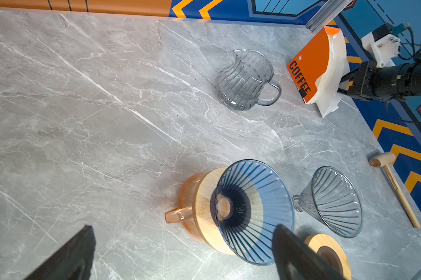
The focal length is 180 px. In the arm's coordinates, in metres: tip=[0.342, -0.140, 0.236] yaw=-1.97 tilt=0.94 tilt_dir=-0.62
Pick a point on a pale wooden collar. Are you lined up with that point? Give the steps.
Pale wooden collar: at (202, 197)
Where the gripper would land, going straight down: (141, 228)
Gap right in the picture ≈ 0.061 m
Gap up in the picture ≈ 0.033 m
Picture right, in the arm's axes = (cos(yaw), sin(yaw)) = (cos(-1.97), sin(-1.97)) = (-0.389, -0.921)
Picture up, in the arm's axes = (-sin(yaw), cos(yaw)) = (0.921, -0.389)
Move = gap right × picture right + gap up × picture up = 0.061 × (-0.389, -0.921) + 0.033 × (0.921, -0.389) = (0.007, -0.069) m
Goal = tip + move = (0.342, -0.140) + (0.007, -0.069) = (0.349, -0.209) m
Length of the move = √(0.007² + (-0.069)²) = 0.069 m
Lined up (within 0.02 m)? 0.069 ≥ 0.02, so no
